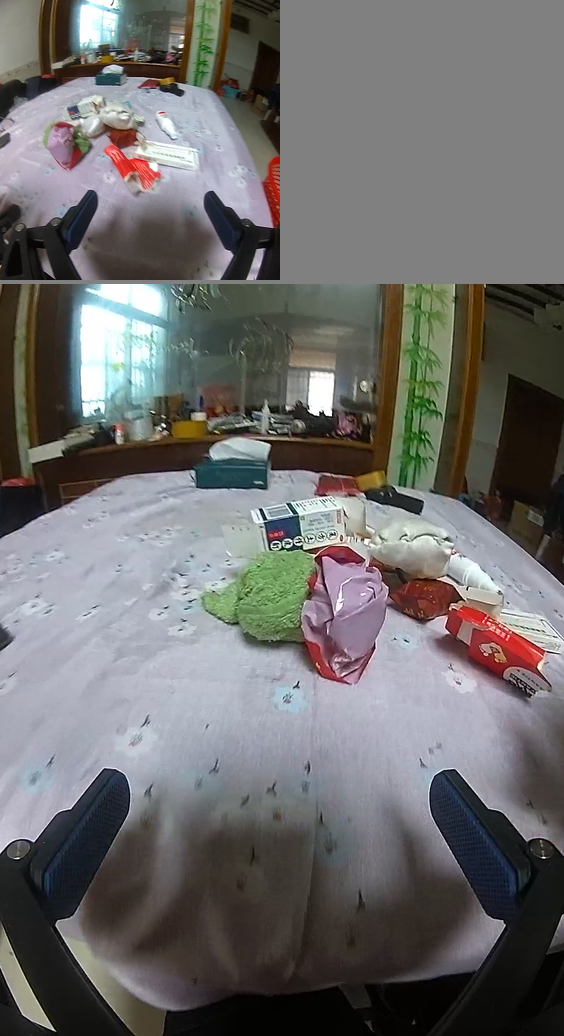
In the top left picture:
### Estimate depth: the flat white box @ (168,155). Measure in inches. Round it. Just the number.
10

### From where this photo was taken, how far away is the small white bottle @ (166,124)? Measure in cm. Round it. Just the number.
33

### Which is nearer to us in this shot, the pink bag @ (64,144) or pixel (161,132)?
pink bag @ (64,144)

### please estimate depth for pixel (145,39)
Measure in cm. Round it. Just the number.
114

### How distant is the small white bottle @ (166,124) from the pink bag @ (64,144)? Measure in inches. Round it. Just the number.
9

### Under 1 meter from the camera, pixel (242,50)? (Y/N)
N.

